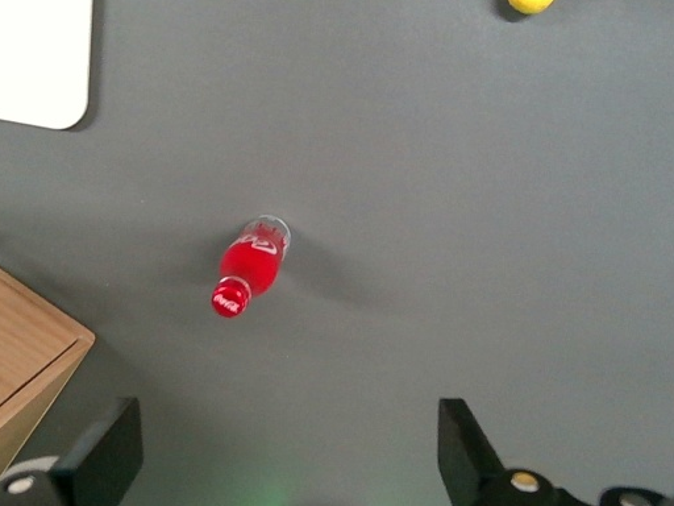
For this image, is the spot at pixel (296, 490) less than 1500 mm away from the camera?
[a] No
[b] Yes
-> [b] Yes
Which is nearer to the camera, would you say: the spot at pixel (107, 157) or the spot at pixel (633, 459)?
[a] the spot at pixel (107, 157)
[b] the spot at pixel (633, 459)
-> [a] the spot at pixel (107, 157)
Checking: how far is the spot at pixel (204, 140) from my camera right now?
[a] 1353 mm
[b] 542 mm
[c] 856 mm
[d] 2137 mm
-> [b] 542 mm
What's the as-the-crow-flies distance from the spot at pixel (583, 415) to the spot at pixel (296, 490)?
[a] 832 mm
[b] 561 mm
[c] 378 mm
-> [c] 378 mm
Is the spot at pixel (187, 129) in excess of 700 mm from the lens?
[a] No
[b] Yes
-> [a] No
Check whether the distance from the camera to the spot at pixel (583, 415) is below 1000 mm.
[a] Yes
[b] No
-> [a] Yes
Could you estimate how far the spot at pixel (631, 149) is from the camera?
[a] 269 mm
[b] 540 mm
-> [b] 540 mm
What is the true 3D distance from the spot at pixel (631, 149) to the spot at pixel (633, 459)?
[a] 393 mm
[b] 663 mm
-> [a] 393 mm
